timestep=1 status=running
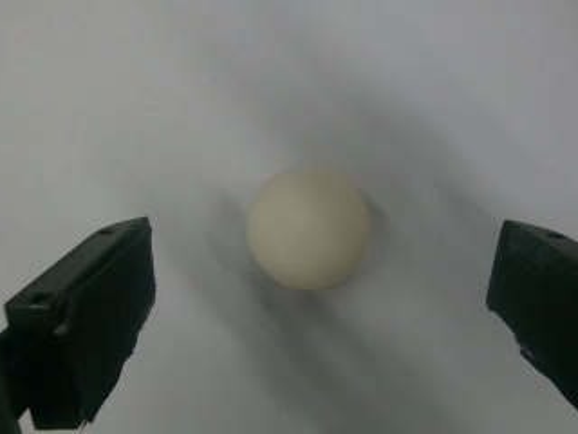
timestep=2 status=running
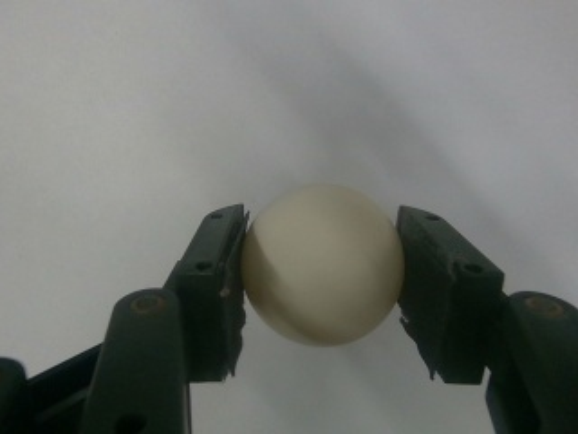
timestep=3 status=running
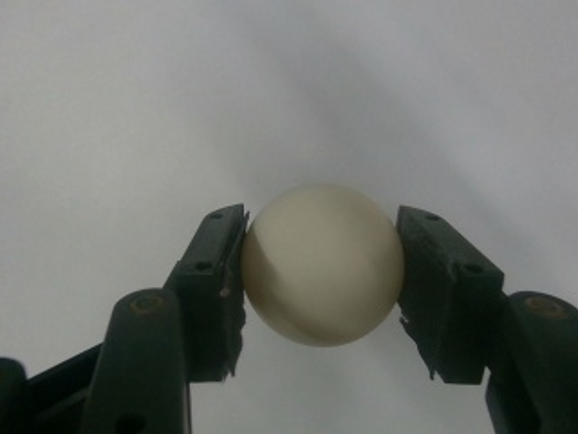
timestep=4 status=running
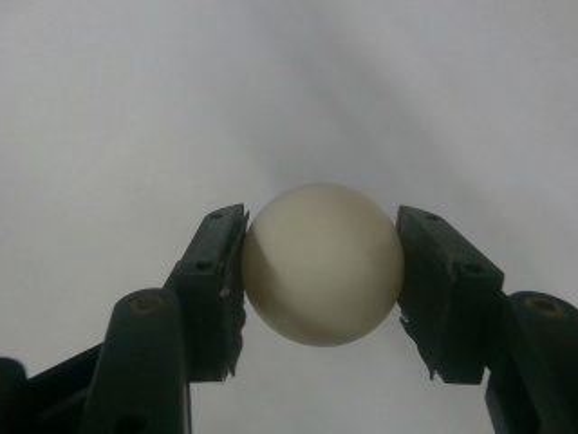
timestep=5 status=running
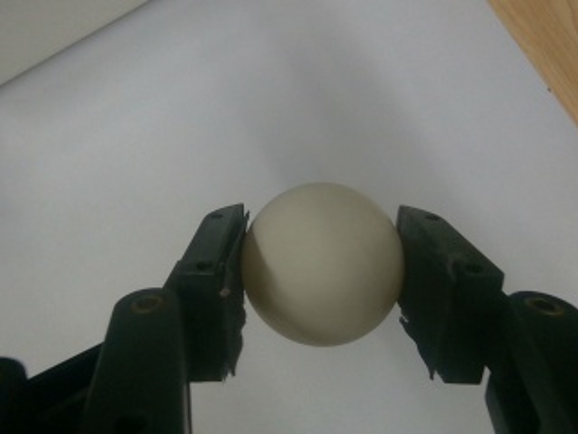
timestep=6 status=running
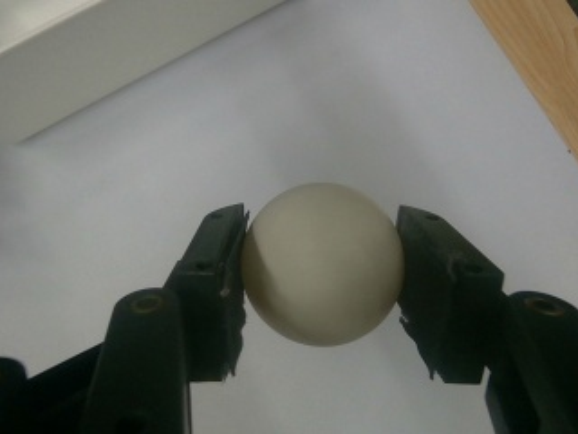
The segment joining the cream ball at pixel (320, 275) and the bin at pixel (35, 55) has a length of 19.9 cm.
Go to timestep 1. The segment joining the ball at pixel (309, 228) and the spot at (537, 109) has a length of 11.8 cm.
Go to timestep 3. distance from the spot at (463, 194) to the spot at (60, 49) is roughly 22.3 cm
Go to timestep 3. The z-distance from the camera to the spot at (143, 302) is 7.1 cm.
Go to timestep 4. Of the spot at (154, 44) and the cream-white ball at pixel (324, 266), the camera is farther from the spot at (154, 44).
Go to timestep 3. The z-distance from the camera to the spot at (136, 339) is 6.1 cm.
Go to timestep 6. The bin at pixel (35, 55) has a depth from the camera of 19.6 cm.
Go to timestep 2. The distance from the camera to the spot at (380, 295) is 8.9 cm.
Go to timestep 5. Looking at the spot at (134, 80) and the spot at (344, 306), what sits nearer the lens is the spot at (344, 306).
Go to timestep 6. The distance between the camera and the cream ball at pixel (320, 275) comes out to 8.9 cm.
